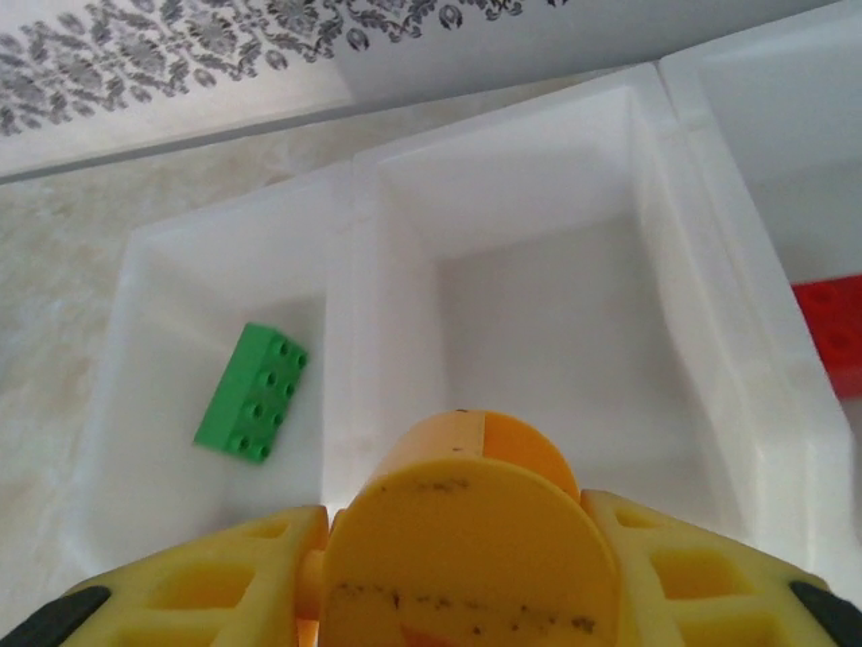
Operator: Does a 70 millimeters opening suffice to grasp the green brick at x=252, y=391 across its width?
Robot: Yes
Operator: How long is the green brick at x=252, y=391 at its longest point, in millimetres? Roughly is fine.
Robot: ~61 millimeters
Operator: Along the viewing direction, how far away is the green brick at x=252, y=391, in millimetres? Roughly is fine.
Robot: ~248 millimeters
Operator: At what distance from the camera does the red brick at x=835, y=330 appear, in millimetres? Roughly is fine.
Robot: ~167 millimeters
